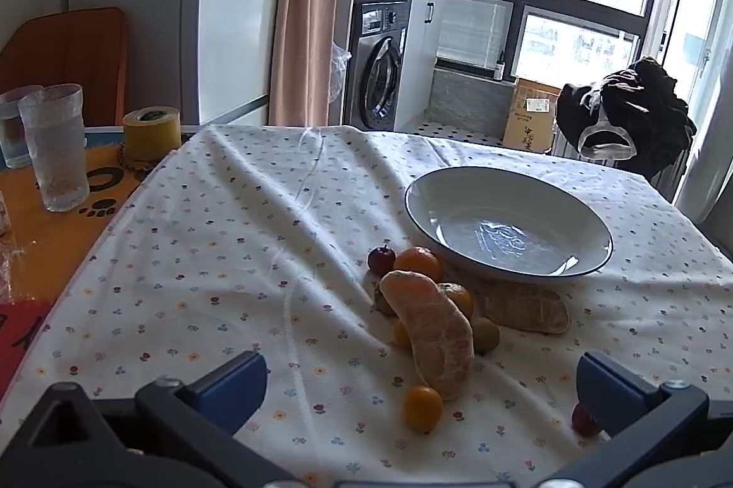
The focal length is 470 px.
Measured in 3D, the distance from the white plate near <504, 225> to the small brown round fruit near <486, 334> is 182 mm.
The object referred to as the peeled segment near <437, 328> is roughly 85 mm long.
The breadth of the peeled segment near <437, 328> is about 40 mm.
The distance between the lens and the peeled segment near <437, 328> is 307 mm.
Comparing the small brown round fruit near <486, 334> with the yellow tape roll near <152, 128>, the nearer to the camera is the small brown round fruit.
